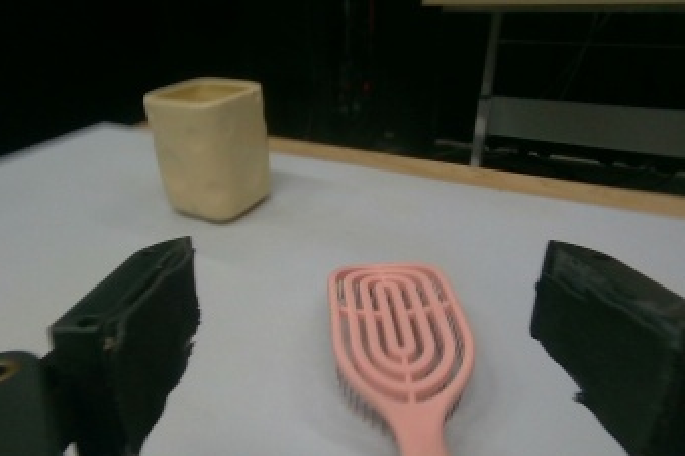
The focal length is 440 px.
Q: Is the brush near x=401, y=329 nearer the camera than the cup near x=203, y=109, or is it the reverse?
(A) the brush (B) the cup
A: (A)
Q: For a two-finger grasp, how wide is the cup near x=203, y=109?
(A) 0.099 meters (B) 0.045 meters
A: (A)
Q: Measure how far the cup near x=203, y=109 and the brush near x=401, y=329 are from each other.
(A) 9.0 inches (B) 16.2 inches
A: (A)
